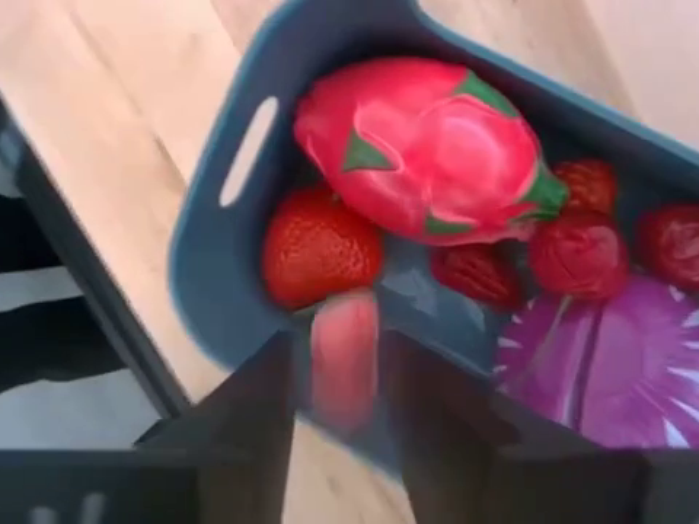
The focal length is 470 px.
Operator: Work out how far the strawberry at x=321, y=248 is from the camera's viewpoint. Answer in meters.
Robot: approximately 0.14 m
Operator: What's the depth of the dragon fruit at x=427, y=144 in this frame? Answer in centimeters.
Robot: approximately 12 cm
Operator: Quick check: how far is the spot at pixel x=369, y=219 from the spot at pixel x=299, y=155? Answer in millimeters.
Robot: approximately 36 mm
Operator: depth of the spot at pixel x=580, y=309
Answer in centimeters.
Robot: approximately 13 cm
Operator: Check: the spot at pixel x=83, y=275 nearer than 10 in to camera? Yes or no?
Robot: yes
